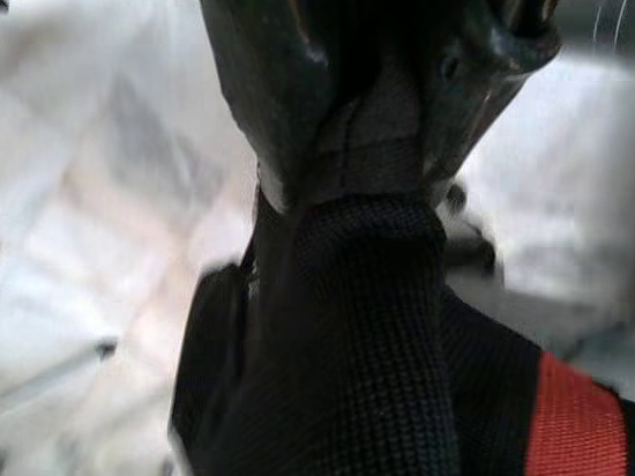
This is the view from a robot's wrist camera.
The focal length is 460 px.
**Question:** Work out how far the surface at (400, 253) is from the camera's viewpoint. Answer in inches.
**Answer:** ~2.4 inches.

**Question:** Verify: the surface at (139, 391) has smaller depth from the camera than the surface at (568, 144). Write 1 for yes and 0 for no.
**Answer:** 0

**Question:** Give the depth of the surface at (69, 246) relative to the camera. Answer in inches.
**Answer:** ~34.1 inches.

